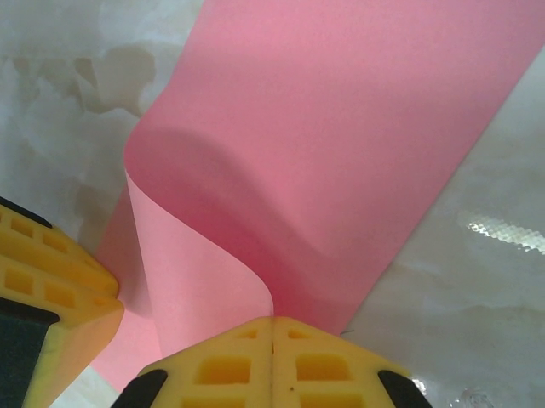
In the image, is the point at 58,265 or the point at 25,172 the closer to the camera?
the point at 58,265

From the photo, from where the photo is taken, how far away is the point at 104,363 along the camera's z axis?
0.14m

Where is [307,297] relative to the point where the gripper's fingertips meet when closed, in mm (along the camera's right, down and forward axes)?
(11, -7, 13)

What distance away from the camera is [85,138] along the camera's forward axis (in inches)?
5.26

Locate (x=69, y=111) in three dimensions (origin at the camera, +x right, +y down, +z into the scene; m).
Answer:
(-0.083, -0.039, 0.135)

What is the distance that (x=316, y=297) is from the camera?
106 millimetres

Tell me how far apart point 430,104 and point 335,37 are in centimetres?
3.4

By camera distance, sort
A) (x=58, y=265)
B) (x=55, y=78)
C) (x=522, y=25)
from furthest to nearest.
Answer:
(x=55, y=78), (x=58, y=265), (x=522, y=25)

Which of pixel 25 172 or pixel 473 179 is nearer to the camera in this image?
pixel 473 179

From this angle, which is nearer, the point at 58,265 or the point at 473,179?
the point at 473,179

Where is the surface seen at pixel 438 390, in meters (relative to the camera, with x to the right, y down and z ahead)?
(0.048, 0.053, 0.097)

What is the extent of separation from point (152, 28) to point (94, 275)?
93 mm

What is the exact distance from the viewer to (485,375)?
0.09 meters

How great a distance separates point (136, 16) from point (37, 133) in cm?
6.8

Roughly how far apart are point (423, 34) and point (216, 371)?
0.330ft

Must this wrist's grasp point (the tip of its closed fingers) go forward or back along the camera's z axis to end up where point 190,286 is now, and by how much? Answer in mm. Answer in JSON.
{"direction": "forward", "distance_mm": 19}

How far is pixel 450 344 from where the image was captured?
9.5 centimetres

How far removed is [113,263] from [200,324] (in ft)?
0.16

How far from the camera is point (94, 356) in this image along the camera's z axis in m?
0.11

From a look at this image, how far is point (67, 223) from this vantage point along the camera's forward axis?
5.52 inches

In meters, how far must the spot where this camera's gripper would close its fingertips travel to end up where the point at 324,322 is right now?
0.02

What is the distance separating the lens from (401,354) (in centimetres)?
9.9

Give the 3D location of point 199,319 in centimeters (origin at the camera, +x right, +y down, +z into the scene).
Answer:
(-2.5, 3.7, 11.2)

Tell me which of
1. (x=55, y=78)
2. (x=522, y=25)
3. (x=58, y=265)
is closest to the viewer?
(x=522, y=25)

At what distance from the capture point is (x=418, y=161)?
9.4 centimetres

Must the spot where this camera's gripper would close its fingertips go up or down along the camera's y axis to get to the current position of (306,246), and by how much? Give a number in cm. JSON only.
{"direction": "up", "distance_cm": 2.3}

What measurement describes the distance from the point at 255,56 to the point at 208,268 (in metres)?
0.07
